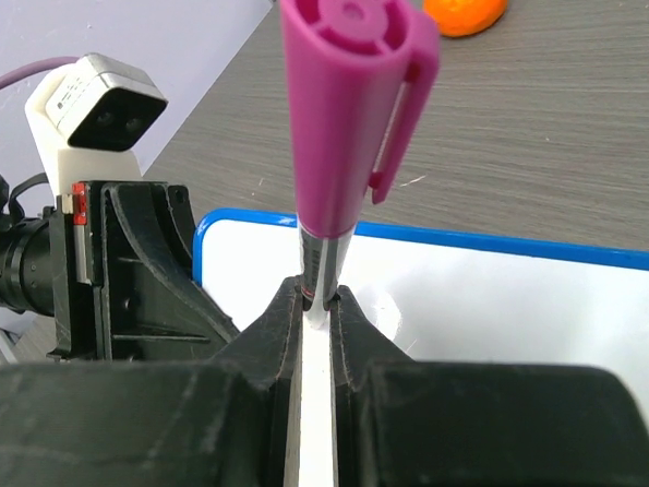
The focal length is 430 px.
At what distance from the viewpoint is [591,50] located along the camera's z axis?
0.36 m

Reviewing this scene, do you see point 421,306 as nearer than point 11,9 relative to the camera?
Yes

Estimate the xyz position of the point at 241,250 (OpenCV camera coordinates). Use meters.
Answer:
(-0.040, 0.003, 0.208)

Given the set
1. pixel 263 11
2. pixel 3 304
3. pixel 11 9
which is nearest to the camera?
pixel 3 304

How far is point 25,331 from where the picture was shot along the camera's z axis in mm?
569

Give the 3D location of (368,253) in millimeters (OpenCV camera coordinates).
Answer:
(18, 4, 179)

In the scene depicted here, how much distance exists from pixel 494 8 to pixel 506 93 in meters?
0.10

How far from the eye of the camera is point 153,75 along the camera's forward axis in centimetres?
65.6

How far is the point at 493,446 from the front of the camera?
31 mm

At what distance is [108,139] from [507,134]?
30.7 centimetres

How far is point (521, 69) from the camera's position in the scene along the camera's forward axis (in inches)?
15.39

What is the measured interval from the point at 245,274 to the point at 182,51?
60.3cm

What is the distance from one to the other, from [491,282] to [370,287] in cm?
4.8

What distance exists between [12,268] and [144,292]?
80mm

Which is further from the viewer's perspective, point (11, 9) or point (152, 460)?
point (11, 9)

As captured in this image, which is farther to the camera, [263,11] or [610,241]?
[263,11]

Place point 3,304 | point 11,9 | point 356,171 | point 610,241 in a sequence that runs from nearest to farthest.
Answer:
point 356,171
point 3,304
point 610,241
point 11,9

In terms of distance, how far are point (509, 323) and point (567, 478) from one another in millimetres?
137

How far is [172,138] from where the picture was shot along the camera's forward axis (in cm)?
64.7

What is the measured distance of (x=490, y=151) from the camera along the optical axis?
1.190ft

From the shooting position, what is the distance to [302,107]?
0.06 meters

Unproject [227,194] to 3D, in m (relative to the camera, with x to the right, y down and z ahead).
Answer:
(-0.115, -0.058, 0.508)

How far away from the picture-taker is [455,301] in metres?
0.17
